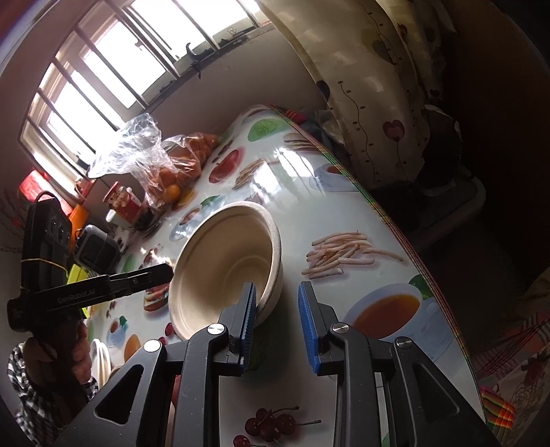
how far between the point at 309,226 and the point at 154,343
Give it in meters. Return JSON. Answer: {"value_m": 0.161}
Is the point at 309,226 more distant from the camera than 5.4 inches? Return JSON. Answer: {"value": true}
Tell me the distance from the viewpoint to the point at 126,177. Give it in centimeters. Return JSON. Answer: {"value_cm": 63.3}
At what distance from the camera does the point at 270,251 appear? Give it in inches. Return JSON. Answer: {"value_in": 7.1}
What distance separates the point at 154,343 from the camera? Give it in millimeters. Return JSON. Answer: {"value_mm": 65}
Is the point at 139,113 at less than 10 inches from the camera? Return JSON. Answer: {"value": false}
